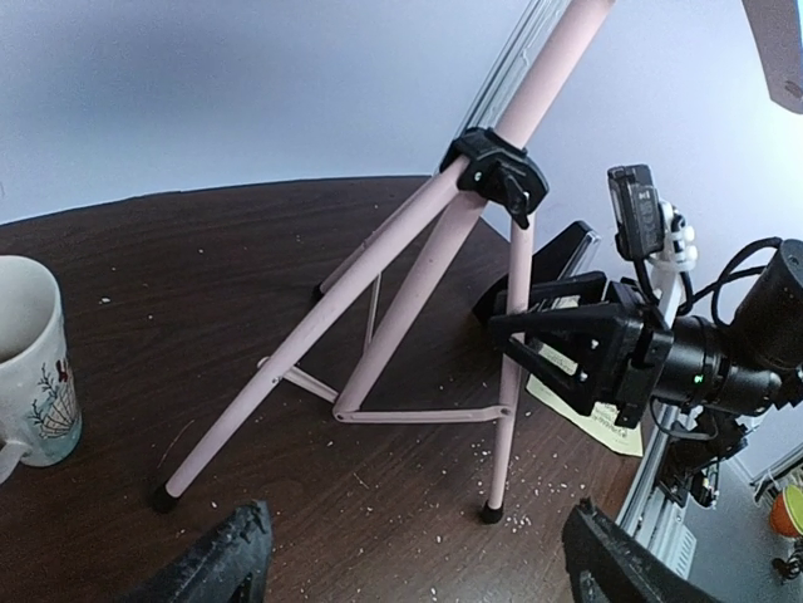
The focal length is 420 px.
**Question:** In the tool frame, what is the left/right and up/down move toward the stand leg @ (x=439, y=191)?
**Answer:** right by 0.4 inches / up by 2.2 inches

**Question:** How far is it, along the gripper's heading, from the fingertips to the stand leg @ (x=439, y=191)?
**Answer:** 5.6 inches

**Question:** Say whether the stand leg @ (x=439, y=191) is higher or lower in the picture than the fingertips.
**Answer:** higher

